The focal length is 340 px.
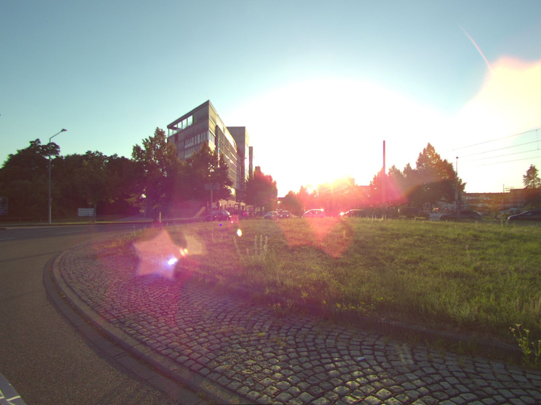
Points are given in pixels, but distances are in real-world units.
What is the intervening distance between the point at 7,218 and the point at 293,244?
5310 centimetres

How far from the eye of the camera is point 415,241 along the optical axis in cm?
1084

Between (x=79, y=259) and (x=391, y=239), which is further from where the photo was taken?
(x=391, y=239)

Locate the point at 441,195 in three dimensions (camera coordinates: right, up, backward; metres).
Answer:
(34.21, 1.44, -69.58)

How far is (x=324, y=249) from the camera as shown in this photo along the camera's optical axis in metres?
9.37

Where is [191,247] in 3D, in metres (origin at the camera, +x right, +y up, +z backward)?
(-2.36, -1.32, -9.95)

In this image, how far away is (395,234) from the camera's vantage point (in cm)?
1317

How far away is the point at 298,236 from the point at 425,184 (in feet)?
207

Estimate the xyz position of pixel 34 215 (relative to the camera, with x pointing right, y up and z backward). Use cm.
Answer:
(-3395, -184, -4693)

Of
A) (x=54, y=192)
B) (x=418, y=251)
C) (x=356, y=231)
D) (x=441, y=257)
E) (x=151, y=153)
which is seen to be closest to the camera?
(x=441, y=257)

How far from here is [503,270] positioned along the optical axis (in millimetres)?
6225

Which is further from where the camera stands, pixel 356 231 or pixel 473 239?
pixel 356 231

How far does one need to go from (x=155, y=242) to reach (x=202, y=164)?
1698 inches

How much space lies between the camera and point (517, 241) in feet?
35.0

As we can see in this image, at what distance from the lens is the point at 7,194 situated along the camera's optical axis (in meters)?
47.1

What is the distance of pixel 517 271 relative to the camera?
6188 millimetres

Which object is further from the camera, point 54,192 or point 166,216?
point 166,216

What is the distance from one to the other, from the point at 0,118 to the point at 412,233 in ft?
164

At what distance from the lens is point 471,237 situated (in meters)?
11.8

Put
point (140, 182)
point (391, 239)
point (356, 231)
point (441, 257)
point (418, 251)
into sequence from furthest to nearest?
point (140, 182) > point (356, 231) > point (391, 239) > point (418, 251) > point (441, 257)

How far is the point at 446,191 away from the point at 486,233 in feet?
192

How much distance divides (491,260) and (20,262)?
38.9 feet

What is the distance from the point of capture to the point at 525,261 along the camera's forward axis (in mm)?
6826
